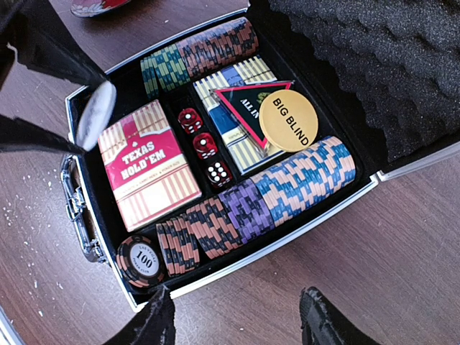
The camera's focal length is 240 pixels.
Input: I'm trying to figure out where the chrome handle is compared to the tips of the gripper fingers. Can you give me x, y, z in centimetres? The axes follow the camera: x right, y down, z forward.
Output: (-13.5, -2.4, 8.3)
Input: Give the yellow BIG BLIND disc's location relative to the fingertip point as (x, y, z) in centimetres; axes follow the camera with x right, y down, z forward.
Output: (3.8, -9.3, 7.8)
